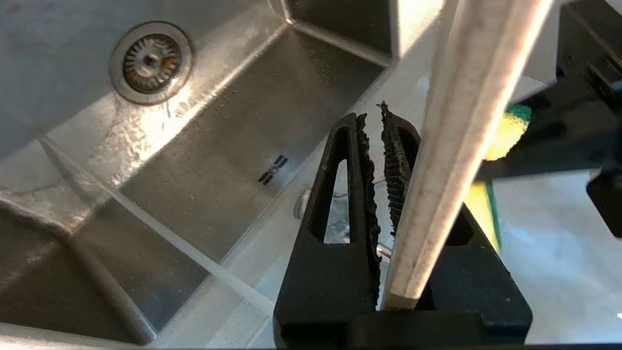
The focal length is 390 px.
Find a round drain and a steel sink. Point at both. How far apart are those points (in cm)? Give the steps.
Round drain: at (150, 62), depth ~ 50.7 cm
Steel sink: at (223, 151), depth ~ 55.8 cm
Offset across the image ~ 14.4 cm
Depth offset = 55.8 - 50.7 = 5.1 cm
Straight-line distance = sqrt(offset across the image**2 + depth offset**2) = sqrt(14.4**2 + 5.1**2) = 15.3 cm
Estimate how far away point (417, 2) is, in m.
0.564
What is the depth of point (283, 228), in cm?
51.8
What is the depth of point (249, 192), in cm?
52.2
